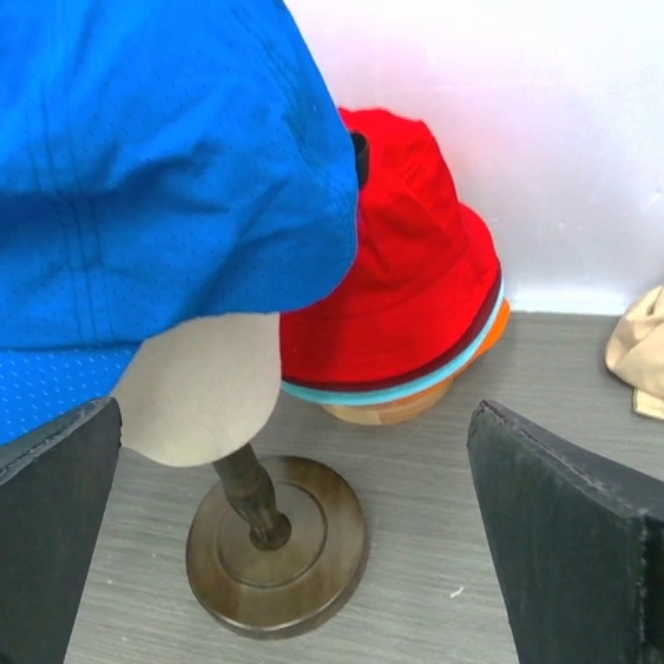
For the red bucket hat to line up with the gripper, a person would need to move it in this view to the left.
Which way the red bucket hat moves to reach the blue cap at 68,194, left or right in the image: left.
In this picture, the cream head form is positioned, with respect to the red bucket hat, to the left.
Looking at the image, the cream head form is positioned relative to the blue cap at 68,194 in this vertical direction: down.
